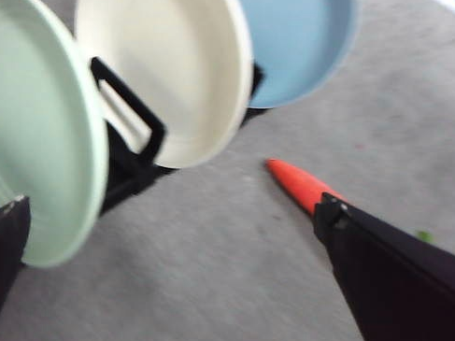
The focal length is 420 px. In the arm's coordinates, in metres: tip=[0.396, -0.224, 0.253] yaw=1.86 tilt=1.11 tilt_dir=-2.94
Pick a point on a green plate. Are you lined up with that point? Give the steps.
Green plate: pixel (9, 113)
Going straight down, the gripper lands: below the image
Offset right in the image ≈ -0.107 m
Offset up in the image ≈ 0.163 m
Image right, in the arm's axes = (cos(yaw), sin(yaw)) = (cos(1.86), sin(1.86)) = (-0.285, 0.958)
Image up, in the arm's axes = (-sin(yaw), cos(yaw)) = (-0.958, -0.285)
Move = offset right × image right + offset up × image up = -0.107 × (-0.285, 0.958) + 0.163 × (-0.958, -0.285) = (-0.126, -0.149) m
Target = tip + move = (0.396, -0.224) + (-0.126, -0.149) = (0.270, -0.373) m
Distance to move = √((-0.126)² + (-0.149)²) = 0.195 m
Lined up (within 0.02 m)? 0.195 ≥ 0.02, so no
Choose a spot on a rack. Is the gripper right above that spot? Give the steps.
Rack: pixel (140, 170)
Going straight down, the gripper lands: below the image
Offset right in the image ≈ 0.003 m
Offset up in the image ≈ 0.166 m
Image right, in the arm's axes = (cos(yaw), sin(yaw)) = (cos(1.86), sin(1.86)) = (-0.285, 0.958)
Image up, in the arm's axes = (-sin(yaw), cos(yaw)) = (-0.958, -0.285)
Move = offset right × image right + offset up × image up = 0.003 × (-0.285, 0.958) + 0.166 × (-0.958, -0.285) = (-0.160, -0.044) m
Target = tip + move = (0.396, -0.224) + (-0.160, -0.044) = (0.236, -0.268) m
Distance to move = √((-0.160)² + (-0.044)²) = 0.166 m
Lined up (within 0.02 m)? 0.166 ≥ 0.02, so no
